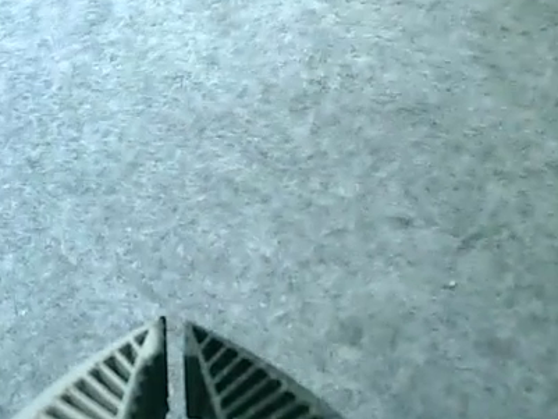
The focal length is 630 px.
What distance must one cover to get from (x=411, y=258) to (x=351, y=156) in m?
0.050

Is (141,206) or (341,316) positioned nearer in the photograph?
(341,316)

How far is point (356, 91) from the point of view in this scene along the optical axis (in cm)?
26.4

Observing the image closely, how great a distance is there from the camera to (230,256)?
0.224 metres

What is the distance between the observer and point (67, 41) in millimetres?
315

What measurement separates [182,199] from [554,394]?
141 mm

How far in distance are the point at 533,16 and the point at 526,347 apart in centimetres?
15.2

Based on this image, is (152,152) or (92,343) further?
(152,152)

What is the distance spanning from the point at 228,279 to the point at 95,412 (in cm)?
12.1

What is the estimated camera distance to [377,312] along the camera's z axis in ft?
0.667

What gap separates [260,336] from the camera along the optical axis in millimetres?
203

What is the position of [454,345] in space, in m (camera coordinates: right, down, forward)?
(0.053, 0.041, 0.193)

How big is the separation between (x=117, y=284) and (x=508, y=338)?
0.429 feet

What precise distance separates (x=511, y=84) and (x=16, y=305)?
206 mm

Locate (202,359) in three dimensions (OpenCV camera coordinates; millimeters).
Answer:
(-14, 28, 117)

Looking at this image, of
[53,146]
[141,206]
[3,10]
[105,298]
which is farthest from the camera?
[3,10]

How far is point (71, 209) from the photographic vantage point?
0.811ft

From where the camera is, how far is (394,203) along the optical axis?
0.228 m

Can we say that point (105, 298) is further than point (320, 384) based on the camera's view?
Yes

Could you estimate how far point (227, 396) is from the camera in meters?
0.105

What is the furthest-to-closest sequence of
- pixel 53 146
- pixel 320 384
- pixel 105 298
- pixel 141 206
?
pixel 53 146 > pixel 141 206 > pixel 105 298 > pixel 320 384

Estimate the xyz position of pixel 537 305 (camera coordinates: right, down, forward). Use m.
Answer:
(0.079, 0.029, 0.198)

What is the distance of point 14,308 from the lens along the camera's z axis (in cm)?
22.3
